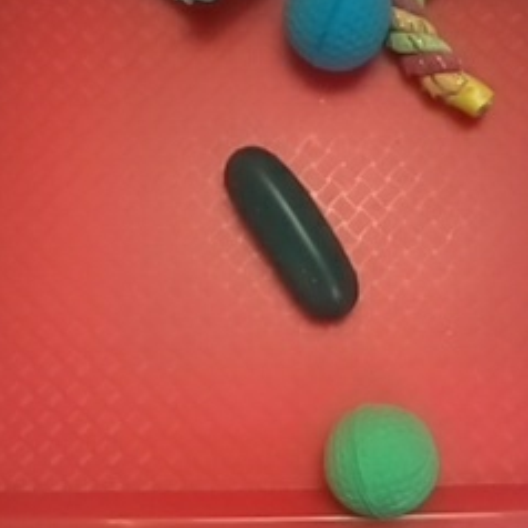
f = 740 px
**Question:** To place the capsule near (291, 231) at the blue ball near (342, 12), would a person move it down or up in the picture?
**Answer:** Up

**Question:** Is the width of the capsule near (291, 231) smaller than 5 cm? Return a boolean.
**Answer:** True

